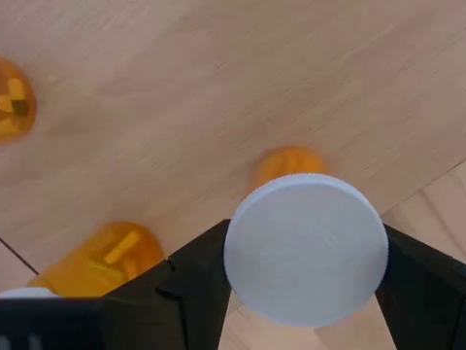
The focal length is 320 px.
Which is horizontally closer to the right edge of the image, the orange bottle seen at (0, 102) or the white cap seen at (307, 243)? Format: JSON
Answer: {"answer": "the white cap"}
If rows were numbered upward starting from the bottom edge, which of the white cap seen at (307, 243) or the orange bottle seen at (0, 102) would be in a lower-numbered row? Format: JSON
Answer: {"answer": "the white cap"}
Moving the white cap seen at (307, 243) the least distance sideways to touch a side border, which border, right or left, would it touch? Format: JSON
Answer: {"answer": "right"}
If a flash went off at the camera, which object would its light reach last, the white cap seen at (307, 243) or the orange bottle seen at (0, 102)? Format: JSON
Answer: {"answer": "the orange bottle"}
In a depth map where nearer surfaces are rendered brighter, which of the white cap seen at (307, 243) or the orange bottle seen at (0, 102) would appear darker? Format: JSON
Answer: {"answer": "the orange bottle"}
